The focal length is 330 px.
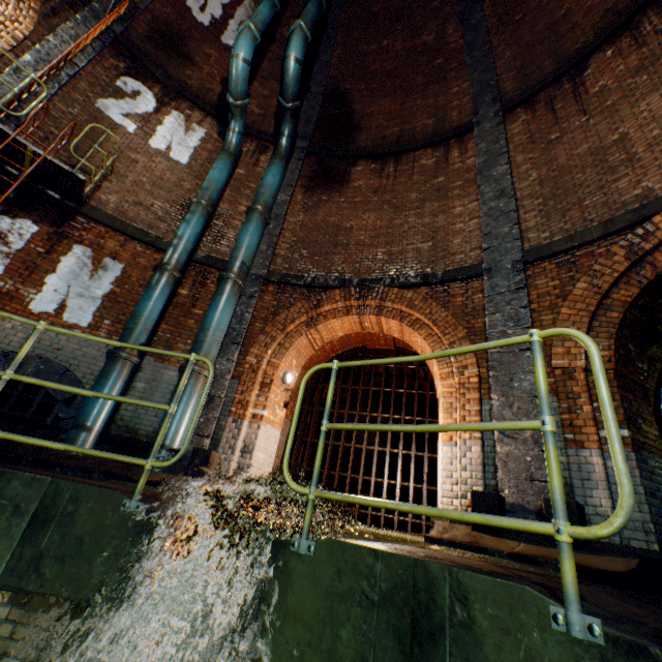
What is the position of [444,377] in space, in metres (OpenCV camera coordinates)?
(2.02, 0.82, 5.89)

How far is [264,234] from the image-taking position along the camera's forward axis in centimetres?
833

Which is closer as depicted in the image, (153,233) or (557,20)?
(153,233)

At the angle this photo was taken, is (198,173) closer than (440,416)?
No

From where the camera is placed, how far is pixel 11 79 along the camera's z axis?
6.46 meters

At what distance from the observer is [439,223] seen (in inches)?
307

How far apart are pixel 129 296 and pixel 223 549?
5678 mm

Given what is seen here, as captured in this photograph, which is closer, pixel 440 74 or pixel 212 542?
pixel 212 542

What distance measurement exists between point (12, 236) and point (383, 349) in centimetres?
849

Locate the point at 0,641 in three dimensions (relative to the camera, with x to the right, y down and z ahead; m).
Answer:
(-2.42, 2.28, 2.43)

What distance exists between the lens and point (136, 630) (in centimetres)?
246

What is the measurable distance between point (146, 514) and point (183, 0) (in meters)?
13.6

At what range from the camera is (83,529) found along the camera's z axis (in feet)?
8.20

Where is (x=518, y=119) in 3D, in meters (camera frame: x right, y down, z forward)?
(4.55, -5.12, 8.02)

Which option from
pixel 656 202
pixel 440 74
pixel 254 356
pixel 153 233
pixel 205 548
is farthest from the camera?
pixel 440 74

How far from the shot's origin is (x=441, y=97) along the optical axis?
10.1 m

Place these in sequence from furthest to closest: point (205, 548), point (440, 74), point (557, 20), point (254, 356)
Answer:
point (440, 74) → point (557, 20) → point (254, 356) → point (205, 548)

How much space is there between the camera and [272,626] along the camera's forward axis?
199 centimetres

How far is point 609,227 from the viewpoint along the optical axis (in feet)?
17.1

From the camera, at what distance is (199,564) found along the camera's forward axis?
2.78 metres

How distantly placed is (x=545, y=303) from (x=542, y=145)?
13.2 feet

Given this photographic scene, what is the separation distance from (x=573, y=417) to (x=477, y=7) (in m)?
11.9

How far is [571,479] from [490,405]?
1378 mm
